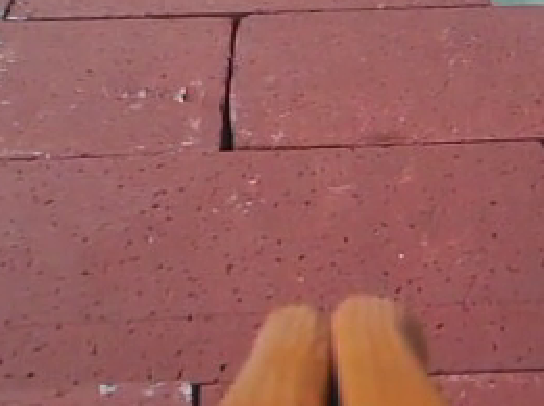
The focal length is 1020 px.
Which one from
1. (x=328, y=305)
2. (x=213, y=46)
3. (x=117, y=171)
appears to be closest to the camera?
(x=328, y=305)

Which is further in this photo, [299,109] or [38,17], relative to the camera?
[38,17]

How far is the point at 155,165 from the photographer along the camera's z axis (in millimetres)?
394

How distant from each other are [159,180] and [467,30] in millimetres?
174

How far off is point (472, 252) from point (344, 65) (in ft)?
0.441

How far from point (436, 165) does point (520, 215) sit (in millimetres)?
40

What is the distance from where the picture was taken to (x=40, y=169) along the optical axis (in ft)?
1.295

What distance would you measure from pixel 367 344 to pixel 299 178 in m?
0.280

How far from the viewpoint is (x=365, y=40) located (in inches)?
18.43

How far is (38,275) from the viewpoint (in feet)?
1.144

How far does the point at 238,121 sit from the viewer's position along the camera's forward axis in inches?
16.47

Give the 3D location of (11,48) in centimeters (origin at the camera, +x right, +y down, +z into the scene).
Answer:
(-11.7, -7.0, 47.0)

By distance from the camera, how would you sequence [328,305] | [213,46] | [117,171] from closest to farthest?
[328,305] → [117,171] → [213,46]

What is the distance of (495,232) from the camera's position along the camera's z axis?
35.4 cm

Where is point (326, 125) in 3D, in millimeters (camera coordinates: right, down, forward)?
(22, -31, 413)

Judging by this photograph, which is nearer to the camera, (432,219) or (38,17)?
(432,219)

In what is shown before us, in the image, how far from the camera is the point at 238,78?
445 mm

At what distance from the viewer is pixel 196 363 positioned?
312 mm

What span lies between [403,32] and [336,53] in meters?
0.037

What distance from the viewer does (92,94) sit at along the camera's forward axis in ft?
1.437

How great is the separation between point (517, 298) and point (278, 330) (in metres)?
0.232

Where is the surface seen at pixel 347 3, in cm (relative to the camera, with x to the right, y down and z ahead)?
(3.7, -9.9, 50.1)

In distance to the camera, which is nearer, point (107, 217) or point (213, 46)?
point (107, 217)
